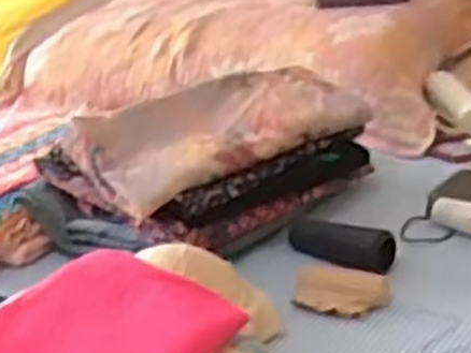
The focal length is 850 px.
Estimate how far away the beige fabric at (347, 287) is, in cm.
76.1
